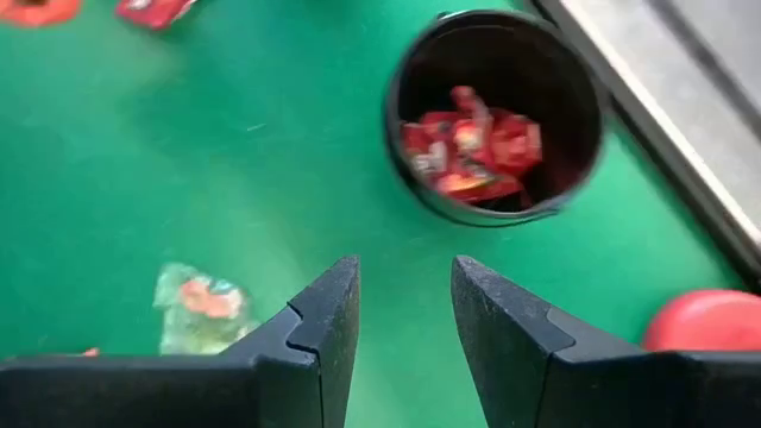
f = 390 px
How far should the hand move laterally to line up with the pale green candy @ (203,302) in millimeters? Roughly is fine. Just the number. Count left as positive. 160
Could you tell me how far to the left or right the black cup @ (500,113) is from the fingers in millimeters? Roughly is fine. Just the number. Use signs: + is left. -94
By how much should the gripper move forward to bring its tips level with the black cup @ (500,113) in millimeters? Roughly is fine. Just the number. 248
From the hand camera, give the pale green candy @ (203,302)'s vertical offset from the gripper centerline. [millimeters] Roughly is fine. Just the number. Positive means down. 132
How far in front of the tool tip does the pale green candy @ (203,302) sit along the gripper's axis, ignoring sideways offset in millimeters? Roughly is fine. Just the number. 184
